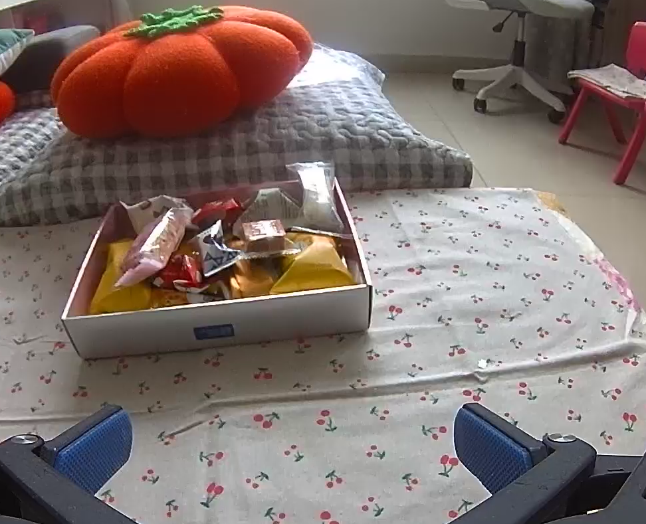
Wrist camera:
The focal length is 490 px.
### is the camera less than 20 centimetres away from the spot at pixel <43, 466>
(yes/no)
yes

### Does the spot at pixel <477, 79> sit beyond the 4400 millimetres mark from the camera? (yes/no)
no

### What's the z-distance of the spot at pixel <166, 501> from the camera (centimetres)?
roughly 28.4 centimetres

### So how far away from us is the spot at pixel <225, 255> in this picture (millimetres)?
roughly 431 millimetres

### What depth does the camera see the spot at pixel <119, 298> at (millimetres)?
roughly 407 millimetres

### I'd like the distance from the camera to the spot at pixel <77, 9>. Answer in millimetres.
roughly 1919 millimetres

